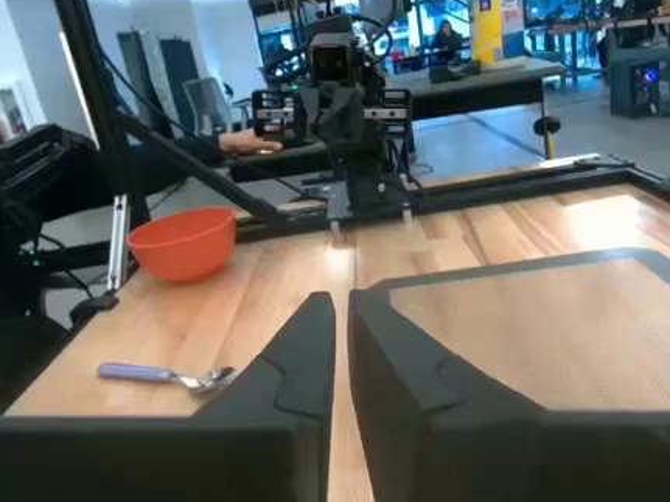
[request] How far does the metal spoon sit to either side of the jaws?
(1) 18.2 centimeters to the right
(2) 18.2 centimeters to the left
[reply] 2
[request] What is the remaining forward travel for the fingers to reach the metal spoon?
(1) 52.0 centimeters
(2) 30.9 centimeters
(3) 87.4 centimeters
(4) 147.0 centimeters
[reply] 2
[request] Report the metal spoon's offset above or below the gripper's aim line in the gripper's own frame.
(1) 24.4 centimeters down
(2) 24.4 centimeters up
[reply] 1
